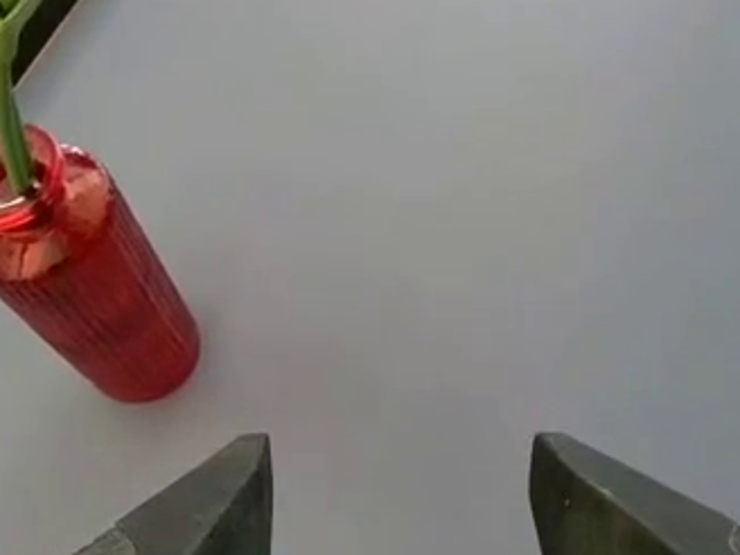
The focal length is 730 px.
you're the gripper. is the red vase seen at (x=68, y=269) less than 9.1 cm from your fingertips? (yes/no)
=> no
